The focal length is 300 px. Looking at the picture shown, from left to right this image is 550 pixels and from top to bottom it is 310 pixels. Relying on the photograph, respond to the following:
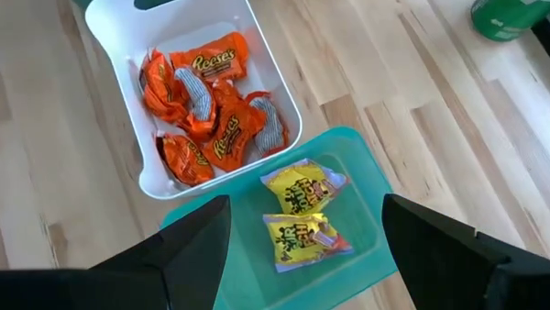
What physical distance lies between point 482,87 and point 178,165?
34.5cm

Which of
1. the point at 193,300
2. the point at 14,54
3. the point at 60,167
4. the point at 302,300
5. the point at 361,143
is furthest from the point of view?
the point at 14,54

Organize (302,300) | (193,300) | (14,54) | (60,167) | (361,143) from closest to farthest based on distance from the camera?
1. (193,300)
2. (361,143)
3. (302,300)
4. (60,167)
5. (14,54)

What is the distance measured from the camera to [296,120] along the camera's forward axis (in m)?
0.25

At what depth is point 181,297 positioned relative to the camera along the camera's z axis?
6.7 cm

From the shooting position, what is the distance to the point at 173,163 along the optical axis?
0.29 metres

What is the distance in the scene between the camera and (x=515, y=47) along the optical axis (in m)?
0.34

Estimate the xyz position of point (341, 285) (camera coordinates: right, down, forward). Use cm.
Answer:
(6.6, 12.9, 29.0)

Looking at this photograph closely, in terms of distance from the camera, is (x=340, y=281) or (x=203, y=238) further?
(x=340, y=281)

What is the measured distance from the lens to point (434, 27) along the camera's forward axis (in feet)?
1.14

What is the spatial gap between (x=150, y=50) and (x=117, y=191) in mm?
149

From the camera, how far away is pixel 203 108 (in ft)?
0.93

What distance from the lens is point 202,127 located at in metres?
0.29

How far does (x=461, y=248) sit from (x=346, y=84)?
28.9 cm

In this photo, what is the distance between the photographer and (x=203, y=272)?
0.264 feet

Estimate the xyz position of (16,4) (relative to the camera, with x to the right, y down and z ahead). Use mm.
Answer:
(-304, -177, 357)

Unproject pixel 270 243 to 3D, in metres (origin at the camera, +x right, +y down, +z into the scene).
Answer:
(-0.004, 0.089, 0.300)

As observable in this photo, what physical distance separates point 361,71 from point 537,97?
0.664 feet

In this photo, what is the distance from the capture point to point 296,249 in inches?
10.95

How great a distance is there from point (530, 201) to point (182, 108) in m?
0.37

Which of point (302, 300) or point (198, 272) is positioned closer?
point (198, 272)

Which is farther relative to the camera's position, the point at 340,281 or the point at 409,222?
the point at 340,281

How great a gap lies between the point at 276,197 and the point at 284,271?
7.3 centimetres
